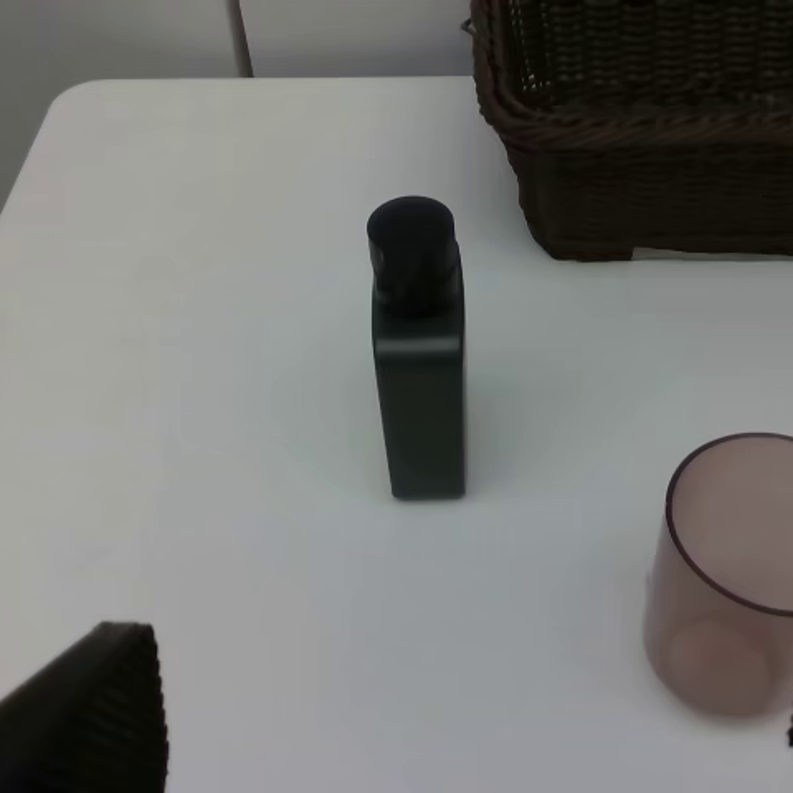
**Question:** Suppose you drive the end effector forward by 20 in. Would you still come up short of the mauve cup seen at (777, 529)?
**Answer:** no

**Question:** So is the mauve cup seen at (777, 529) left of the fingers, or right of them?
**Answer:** To bring the tool in line with the mauve cup seen at (777, 529), nudge it right.

